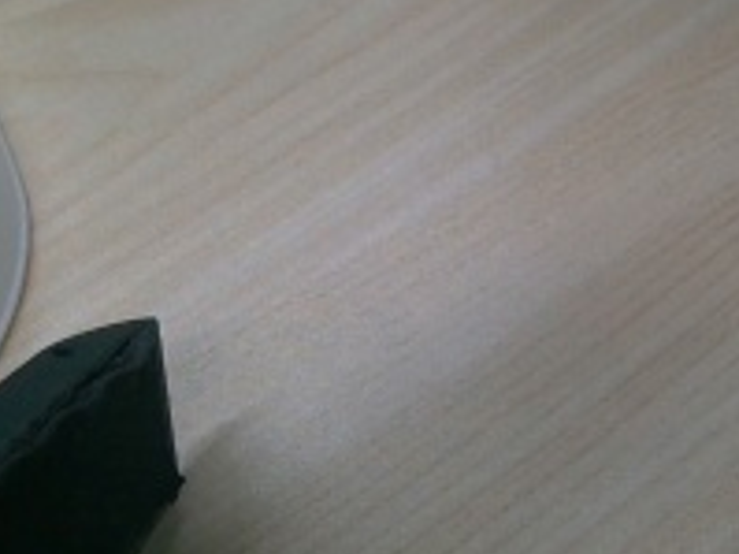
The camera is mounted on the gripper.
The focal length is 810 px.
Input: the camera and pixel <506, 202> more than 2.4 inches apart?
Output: Yes
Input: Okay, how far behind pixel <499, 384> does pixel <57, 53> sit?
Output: About 1.5 inches
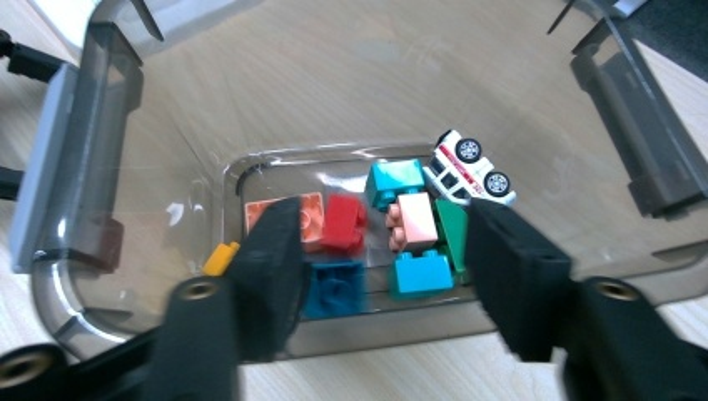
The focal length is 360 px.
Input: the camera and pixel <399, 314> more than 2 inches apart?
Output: Yes
